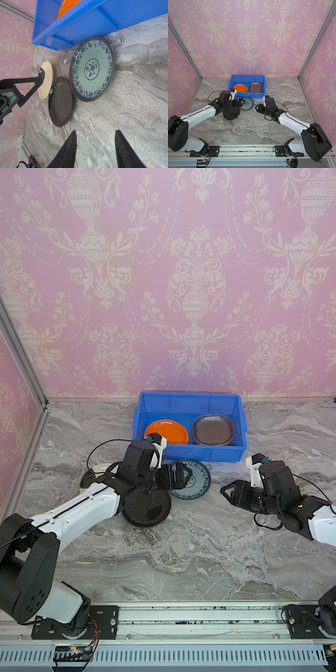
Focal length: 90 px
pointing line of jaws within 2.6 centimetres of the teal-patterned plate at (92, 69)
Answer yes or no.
yes
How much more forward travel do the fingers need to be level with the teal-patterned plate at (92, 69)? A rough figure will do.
17 centimetres
